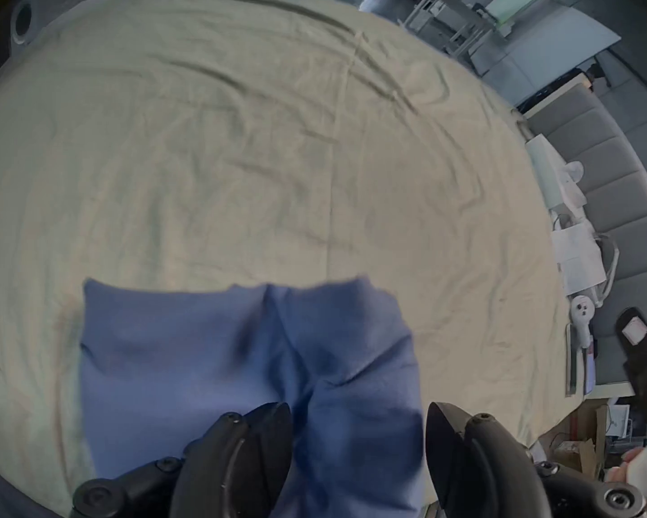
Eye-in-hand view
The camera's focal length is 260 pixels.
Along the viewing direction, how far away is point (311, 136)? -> Roughly 0.265 m from the viewpoint.
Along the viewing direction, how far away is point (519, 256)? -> Roughly 0.354 m from the viewpoint.
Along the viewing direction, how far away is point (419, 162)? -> Roughly 0.321 m from the viewpoint.
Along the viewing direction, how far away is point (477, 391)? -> Roughly 0.228 m from the viewpoint.
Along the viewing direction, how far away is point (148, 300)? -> Roughly 0.158 m from the viewpoint.
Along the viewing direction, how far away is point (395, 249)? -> Roughly 0.252 m from the viewpoint.
